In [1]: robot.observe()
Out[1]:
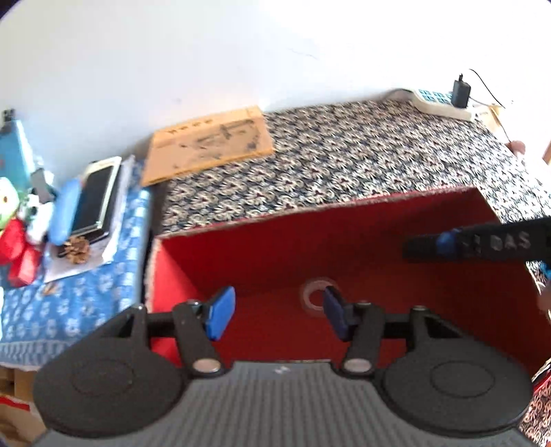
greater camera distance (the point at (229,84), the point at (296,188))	point at (229,84)
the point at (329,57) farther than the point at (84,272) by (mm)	130
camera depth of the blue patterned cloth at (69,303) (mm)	299
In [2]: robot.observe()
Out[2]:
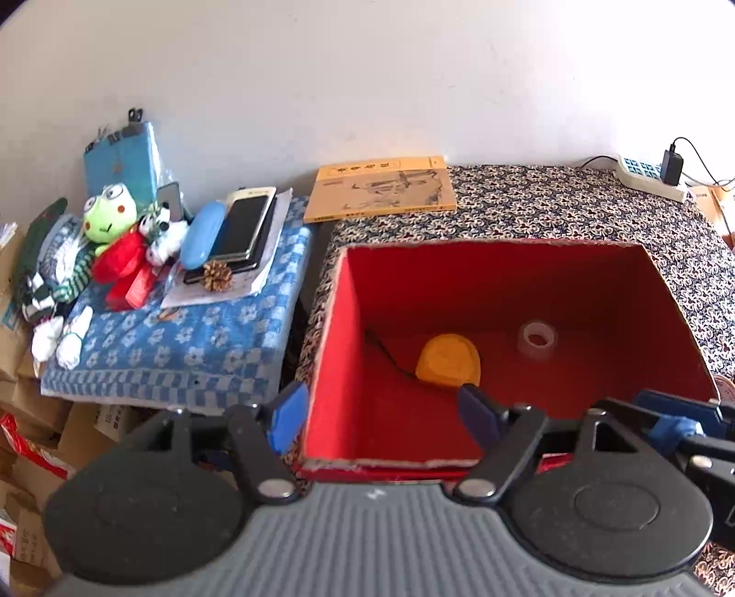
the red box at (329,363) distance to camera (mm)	238
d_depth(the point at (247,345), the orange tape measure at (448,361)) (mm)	93
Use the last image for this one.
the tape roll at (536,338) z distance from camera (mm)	347
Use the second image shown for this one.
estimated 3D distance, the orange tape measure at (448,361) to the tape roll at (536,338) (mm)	110
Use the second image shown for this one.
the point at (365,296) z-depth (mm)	337
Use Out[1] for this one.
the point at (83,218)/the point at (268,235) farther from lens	point at (83,218)
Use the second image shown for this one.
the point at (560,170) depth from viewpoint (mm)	590
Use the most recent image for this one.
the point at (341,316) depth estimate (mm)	278
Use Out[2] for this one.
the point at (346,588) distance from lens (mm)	37
